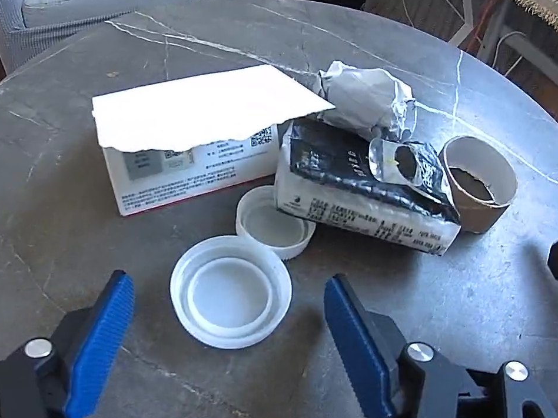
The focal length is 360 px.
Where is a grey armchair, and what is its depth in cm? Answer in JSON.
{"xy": [34, 6], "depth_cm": 76.8}
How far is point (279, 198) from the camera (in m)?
0.13
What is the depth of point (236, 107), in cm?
11.3
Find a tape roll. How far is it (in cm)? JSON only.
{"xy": [482, 179], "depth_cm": 16.9}
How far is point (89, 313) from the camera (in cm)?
9.1
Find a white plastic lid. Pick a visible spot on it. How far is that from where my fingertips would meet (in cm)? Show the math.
Where the fingertips would meet: at (225, 279), depth ≈ 13.1 cm
White plastic lid: at (230, 288), depth ≈ 12.1 cm
Ahead = object depth - fingertip depth = 12.1 - 13.1 = -1.0 cm
Right of the fingertips ≈ 0.2 cm
Down from the fingertips ≈ 0.1 cm
Straight-line distance = sqrt(ahead^2 + right^2 + down^2) = sqrt((-1.0)^2 + 0.2^2 + 0.1^2) = 1.0 cm
